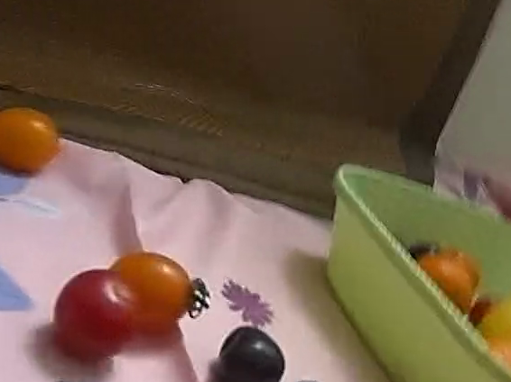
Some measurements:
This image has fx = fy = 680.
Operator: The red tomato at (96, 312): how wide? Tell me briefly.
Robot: Close to 26 mm.
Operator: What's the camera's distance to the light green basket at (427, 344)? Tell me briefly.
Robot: 258 mm or so.
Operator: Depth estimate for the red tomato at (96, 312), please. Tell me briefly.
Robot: Roughly 206 mm.
